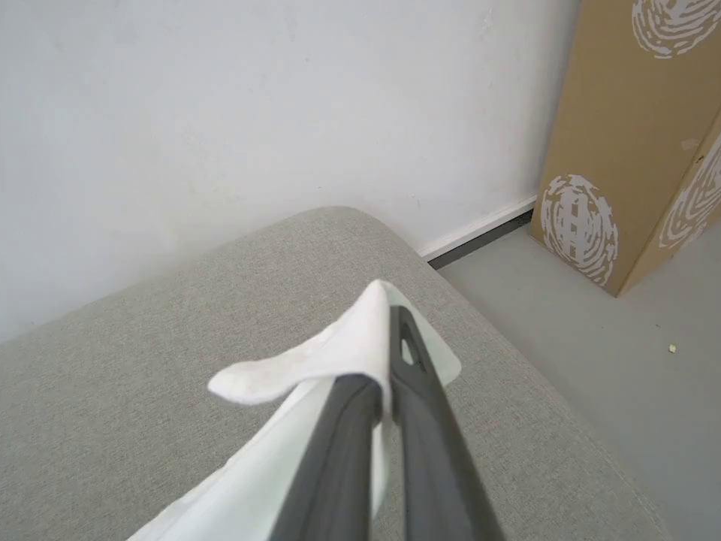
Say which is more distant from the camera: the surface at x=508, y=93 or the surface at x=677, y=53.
When the surface at x=508, y=93 and the surface at x=677, y=53 are compared by camera distance, the farther is the surface at x=508, y=93.
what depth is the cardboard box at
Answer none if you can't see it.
The cardboard box appears at a camera distance of 552 millimetres.
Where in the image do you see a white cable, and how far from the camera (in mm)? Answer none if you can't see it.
none
